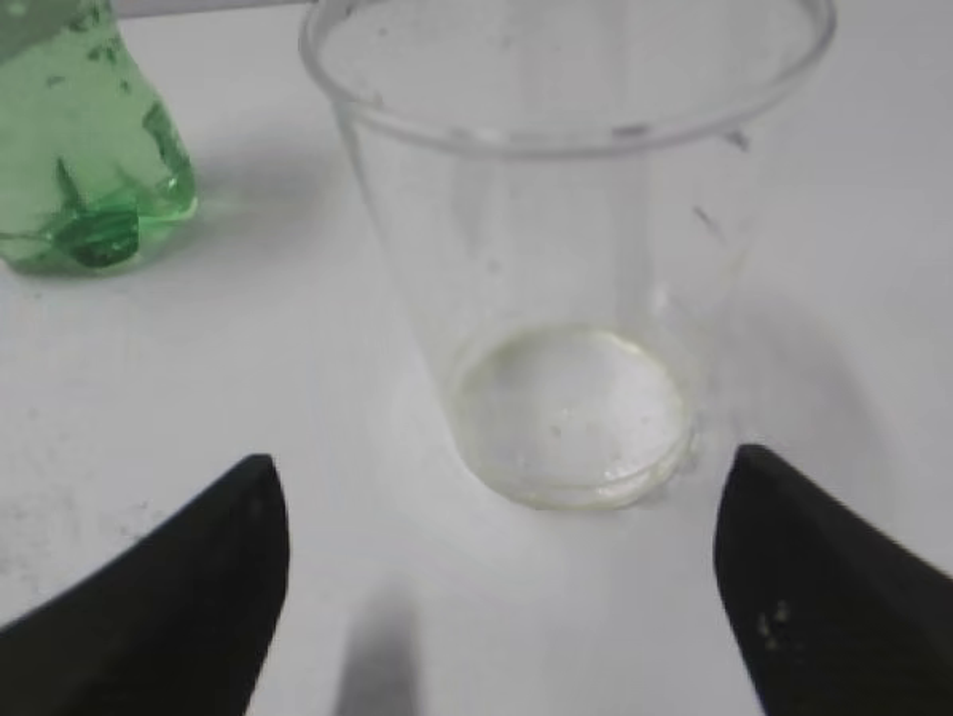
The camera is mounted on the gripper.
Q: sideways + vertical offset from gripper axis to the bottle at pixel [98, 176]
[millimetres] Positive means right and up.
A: -103, 31
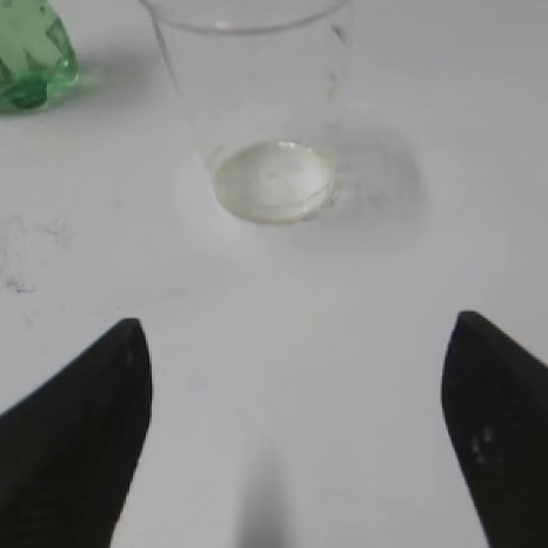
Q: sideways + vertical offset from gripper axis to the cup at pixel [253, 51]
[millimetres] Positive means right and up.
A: -12, 54
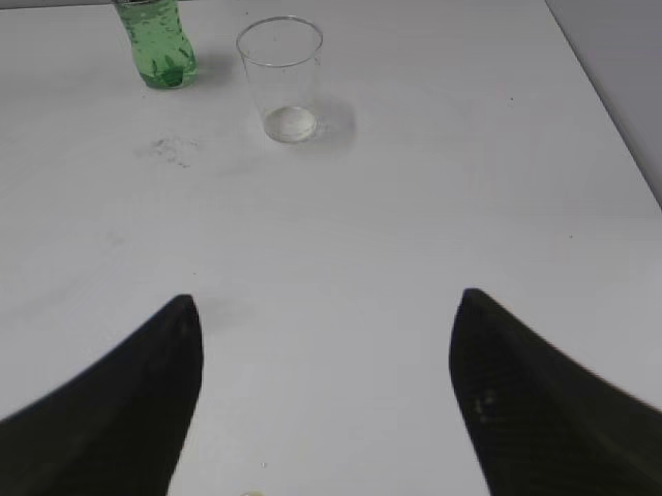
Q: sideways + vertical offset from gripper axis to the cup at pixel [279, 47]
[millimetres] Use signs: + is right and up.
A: -37, 33
